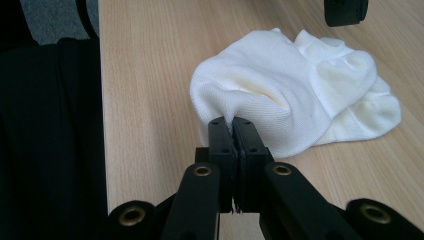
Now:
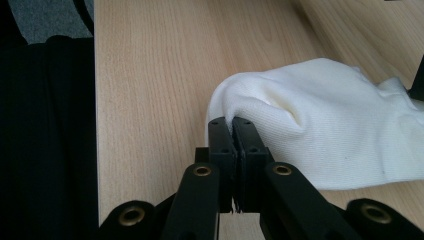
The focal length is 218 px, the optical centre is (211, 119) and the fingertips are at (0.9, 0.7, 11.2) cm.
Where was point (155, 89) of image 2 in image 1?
[153, 74]
